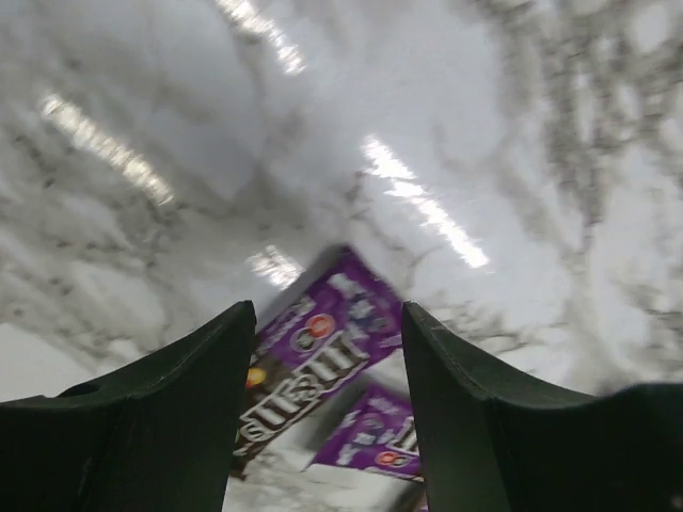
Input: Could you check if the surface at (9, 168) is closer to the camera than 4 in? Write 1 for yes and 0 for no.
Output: 0
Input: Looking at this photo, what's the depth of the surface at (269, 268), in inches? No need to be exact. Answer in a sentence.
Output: The range from the camera to the surface at (269, 268) is 7 in.
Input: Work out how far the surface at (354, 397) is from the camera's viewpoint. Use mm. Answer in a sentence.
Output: The range from the camera to the surface at (354, 397) is 230 mm.
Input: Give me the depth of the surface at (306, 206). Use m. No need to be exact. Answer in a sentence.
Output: Seen from the camera, the surface at (306, 206) lies at a depth of 0.18 m.
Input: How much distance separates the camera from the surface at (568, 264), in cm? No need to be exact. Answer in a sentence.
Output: Measured from the camera, the surface at (568, 264) is 23 cm away.
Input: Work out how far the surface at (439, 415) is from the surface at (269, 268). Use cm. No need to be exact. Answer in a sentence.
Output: In the real scene, the surface at (439, 415) and the surface at (269, 268) are separated by 11 cm, point to point.
